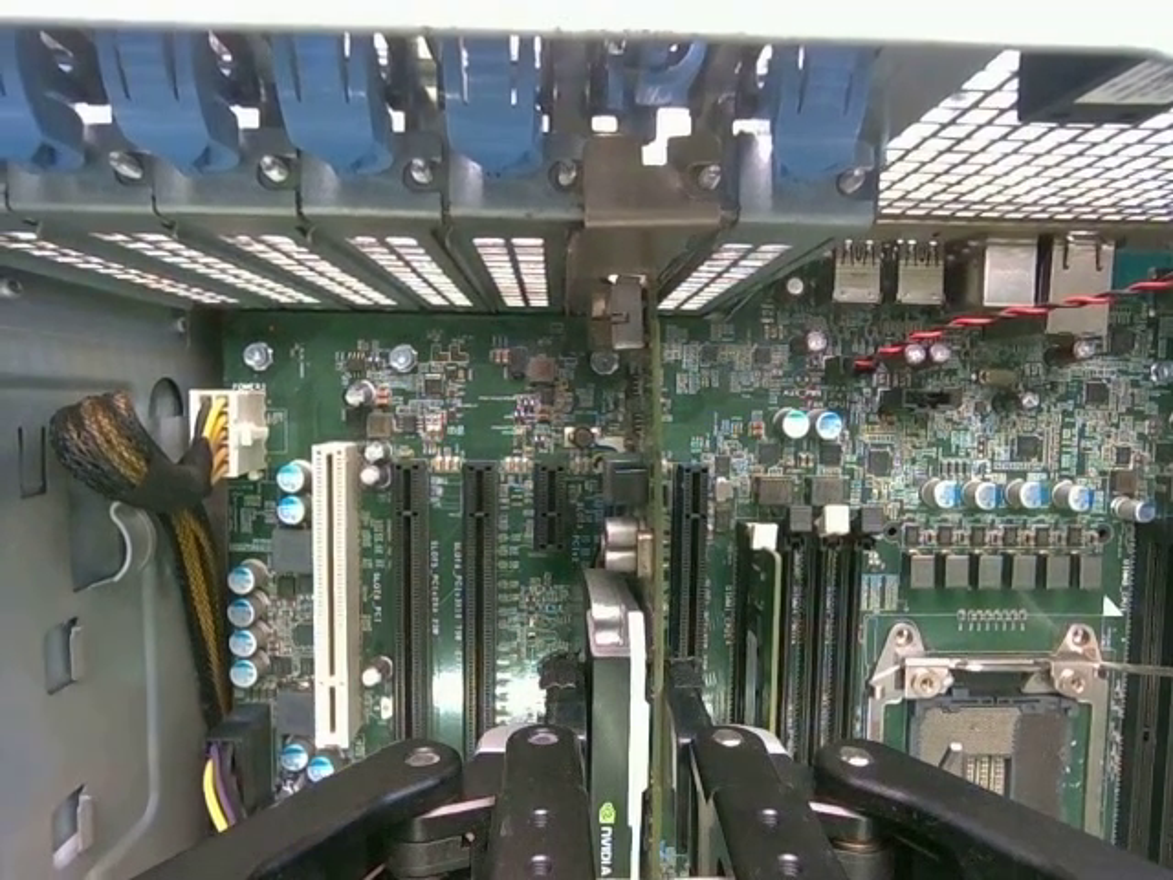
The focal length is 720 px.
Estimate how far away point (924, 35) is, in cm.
6.2
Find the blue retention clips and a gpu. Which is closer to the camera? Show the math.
Blue retention clips: at (484, 92), depth ≈ 8.6 cm
Gpu: at (618, 642), depth ≈ 13.8 cm
Compare the depths: 8.6 < 13.8
Closer: blue retention clips
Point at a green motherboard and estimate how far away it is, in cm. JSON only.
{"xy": [514, 395], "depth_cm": 21.2}
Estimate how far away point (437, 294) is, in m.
0.178
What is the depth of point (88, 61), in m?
0.091
